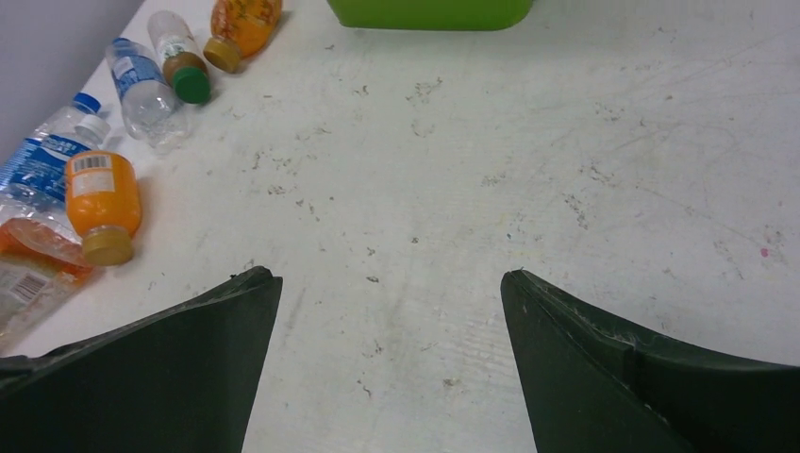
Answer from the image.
Is the green cap at column 190, row 79 inside a full-height crop that spans from the image's right edge to the gripper?
no
Is 'go left' good advice for getting the gripper to the green cap at column 190, row 79, judging by the camera view?
yes
